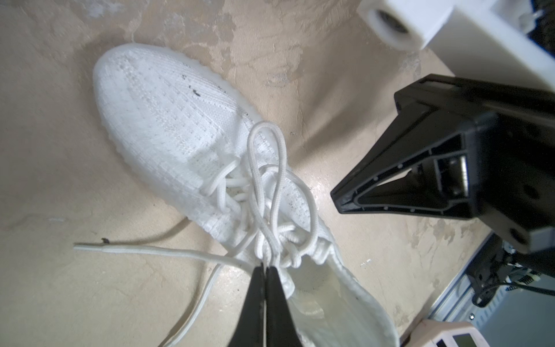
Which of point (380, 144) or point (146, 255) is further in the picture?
point (146, 255)

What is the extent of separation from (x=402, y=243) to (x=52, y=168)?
0.35 m

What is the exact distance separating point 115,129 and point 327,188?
178mm

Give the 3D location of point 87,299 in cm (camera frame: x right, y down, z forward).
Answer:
(-13.5, 9.3, 14.7)

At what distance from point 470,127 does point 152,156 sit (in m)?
0.17

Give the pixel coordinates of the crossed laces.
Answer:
[228, 186]

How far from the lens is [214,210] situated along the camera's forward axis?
0.12 meters

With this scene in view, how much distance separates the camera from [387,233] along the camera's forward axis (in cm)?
23.3

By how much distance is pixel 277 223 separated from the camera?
0.12 m

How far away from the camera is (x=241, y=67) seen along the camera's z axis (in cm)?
16.2

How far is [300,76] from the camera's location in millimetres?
178

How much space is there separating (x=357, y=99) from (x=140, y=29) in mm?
195

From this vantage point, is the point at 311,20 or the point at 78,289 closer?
the point at 78,289

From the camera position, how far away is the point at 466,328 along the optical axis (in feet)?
0.79

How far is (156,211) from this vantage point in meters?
0.15

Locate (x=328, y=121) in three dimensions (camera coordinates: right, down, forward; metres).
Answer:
(0.062, -0.043, 0.192)

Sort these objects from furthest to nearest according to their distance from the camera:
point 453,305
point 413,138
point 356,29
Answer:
point 453,305
point 356,29
point 413,138

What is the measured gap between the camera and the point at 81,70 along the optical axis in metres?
0.13
